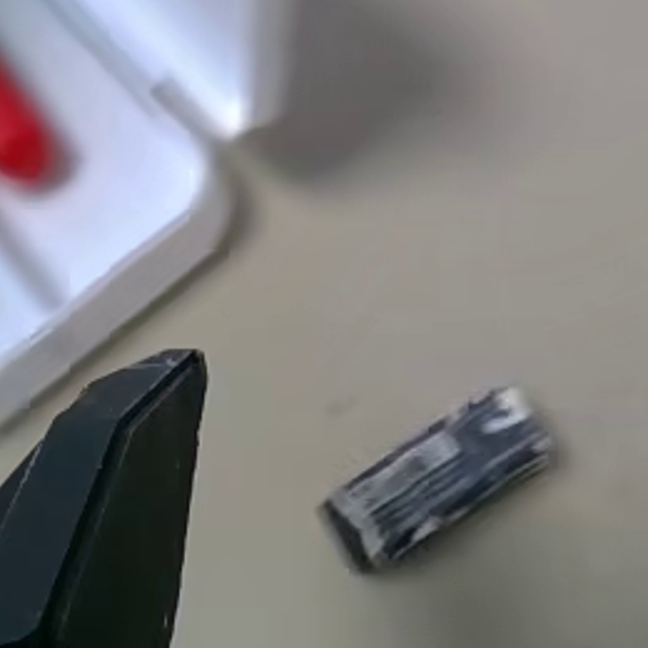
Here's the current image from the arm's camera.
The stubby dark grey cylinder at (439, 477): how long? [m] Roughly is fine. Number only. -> 0.04
